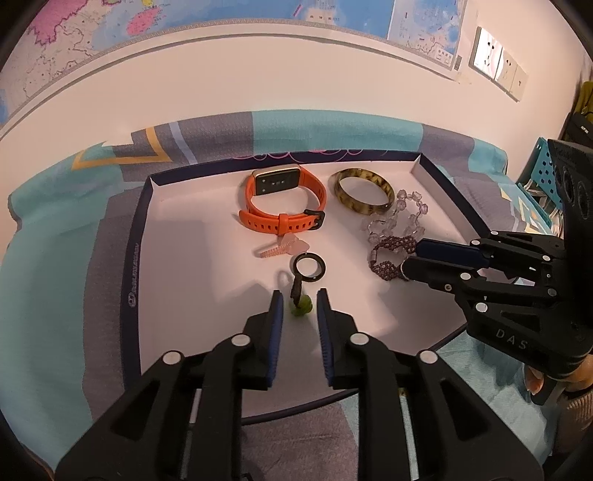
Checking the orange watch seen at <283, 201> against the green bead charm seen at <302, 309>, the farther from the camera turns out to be the orange watch.
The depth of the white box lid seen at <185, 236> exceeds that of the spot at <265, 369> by 91 mm.
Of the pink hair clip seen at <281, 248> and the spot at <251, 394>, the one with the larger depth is the pink hair clip seen at <281, 248>.
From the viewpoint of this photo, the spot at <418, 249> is 157 mm away.
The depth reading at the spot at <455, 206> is 205 mm.
